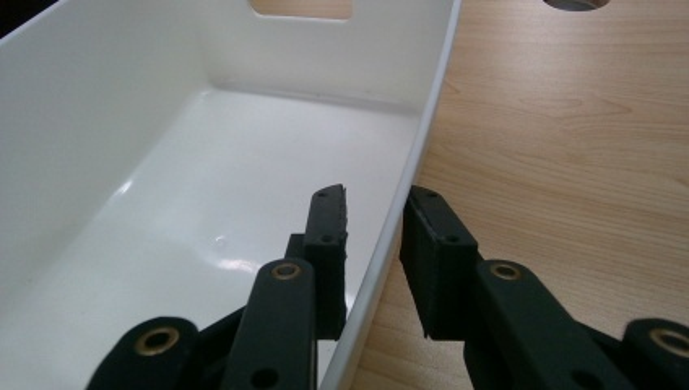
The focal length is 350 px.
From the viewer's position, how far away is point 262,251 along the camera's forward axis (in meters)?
0.190

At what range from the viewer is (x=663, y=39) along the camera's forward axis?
23.8 cm

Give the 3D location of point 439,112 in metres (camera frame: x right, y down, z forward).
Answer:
(0.062, -0.053, 0.230)

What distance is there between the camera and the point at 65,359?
0.171m

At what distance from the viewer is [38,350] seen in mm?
175

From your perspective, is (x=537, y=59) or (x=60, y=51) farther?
(x=537, y=59)

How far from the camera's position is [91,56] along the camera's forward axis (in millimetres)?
201

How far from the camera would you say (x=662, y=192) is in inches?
6.92

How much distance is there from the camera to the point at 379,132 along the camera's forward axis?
0.749ft

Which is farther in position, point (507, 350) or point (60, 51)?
point (60, 51)

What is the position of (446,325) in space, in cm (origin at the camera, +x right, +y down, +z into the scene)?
(2.3, 2.9, 7.8)

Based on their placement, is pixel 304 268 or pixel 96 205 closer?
pixel 304 268

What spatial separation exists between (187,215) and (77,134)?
7.7 centimetres

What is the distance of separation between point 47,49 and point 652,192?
31.9cm

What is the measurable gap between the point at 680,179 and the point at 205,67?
0.995ft

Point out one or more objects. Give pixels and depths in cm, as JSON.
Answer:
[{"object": "bin", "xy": [163, 202], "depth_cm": 21.8}]

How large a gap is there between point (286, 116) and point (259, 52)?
0.049 m

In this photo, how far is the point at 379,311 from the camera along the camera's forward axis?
0.163 metres
